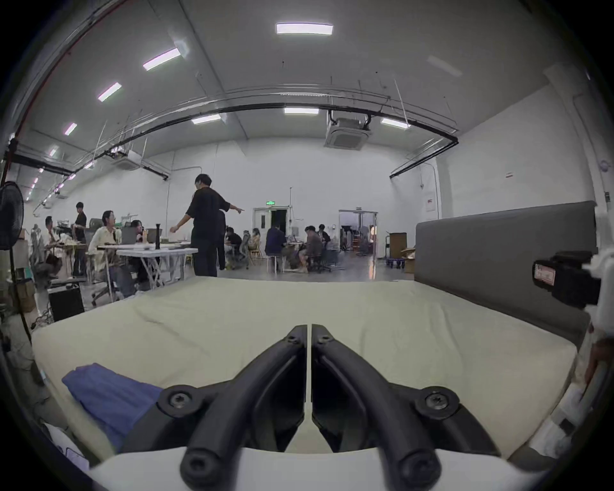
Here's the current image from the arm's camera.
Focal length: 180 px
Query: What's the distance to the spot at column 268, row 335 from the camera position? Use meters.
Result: About 0.57 meters from the camera.
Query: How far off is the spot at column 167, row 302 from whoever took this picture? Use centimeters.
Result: 72 centimeters.
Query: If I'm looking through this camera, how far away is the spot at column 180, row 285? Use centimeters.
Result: The spot at column 180, row 285 sits about 107 centimeters away.
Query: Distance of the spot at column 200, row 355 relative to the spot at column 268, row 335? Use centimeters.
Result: The distance is about 24 centimeters.
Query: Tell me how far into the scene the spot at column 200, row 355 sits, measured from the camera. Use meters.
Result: The spot at column 200, row 355 sits about 0.40 meters away.
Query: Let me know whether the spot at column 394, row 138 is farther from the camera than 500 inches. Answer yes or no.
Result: No.
